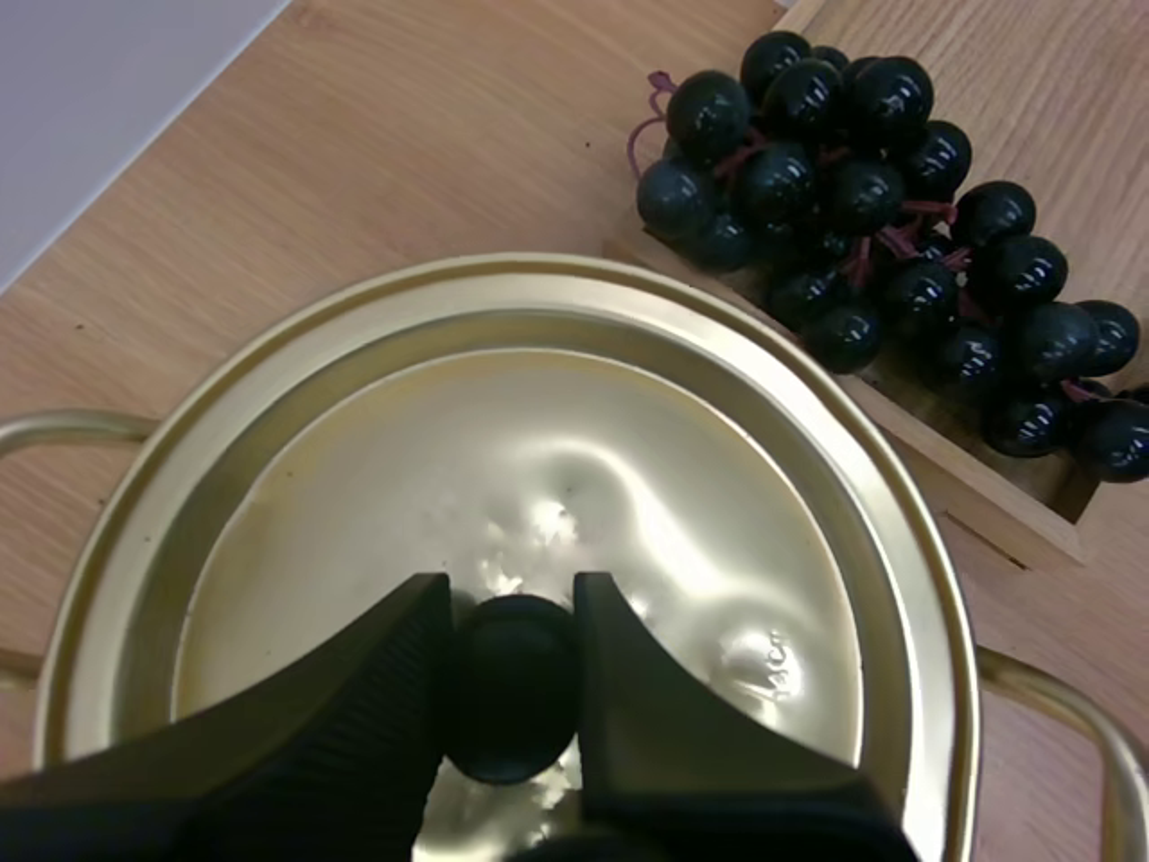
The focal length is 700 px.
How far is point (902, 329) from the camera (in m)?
0.18
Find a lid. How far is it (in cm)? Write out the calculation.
Position in the image: (508, 422)
Edge pixels: (118, 489), (953, 579)
Apparent size = √((953 − 118)² + (579 − 489)²) = 840 px
Real size ≈ 16.2 cm
Depth = focal length × real size / apparent size = 700 × 16.2 / 840 = 13.5 cm
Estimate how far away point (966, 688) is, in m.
0.13
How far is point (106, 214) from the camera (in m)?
0.22
